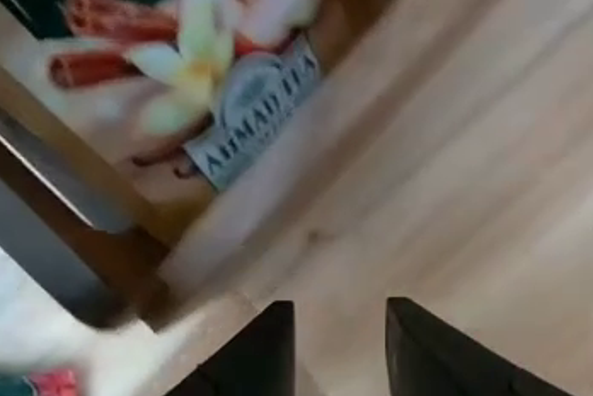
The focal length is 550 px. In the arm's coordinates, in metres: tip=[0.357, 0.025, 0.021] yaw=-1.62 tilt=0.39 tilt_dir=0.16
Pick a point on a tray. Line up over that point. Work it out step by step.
Tray: pixel (2, 174)
Spot straight below the gripper: (344, 311)
Error right in the picture ≈ -0.050 m
Error up in the picture ≈ 0.027 m
Picture right, in the arm's axes = (cos(yaw), sin(yaw)) = (cos(-1.62), sin(-1.62)) = (-0.049, -0.999)
Picture up, in the arm's axes = (-sin(yaw), cos(yaw)) = (0.999, -0.049)
Move = error right × picture right + error up × picture up = -0.050 × (-0.049, -0.999) + 0.027 × (0.999, -0.049) = (0.029, 0.049) m
Goal = tip + move = (0.357, 0.025) + (0.029, 0.049) = (0.386, 0.074) m
Length of the move = √(0.029² + 0.049²) = 0.057 m
Lined up before the move (within 0.02 m)? 0.057 ≥ 0.02, so no
